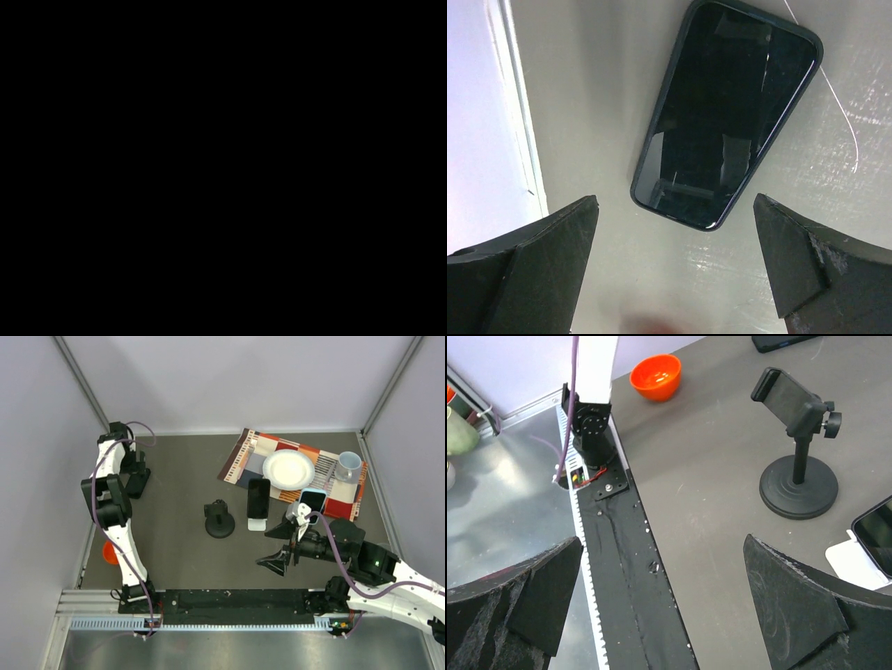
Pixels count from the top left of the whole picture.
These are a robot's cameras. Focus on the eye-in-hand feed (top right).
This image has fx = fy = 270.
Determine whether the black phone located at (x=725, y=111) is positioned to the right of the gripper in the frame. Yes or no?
Yes.
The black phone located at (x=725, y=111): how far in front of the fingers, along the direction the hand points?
~1.9in.
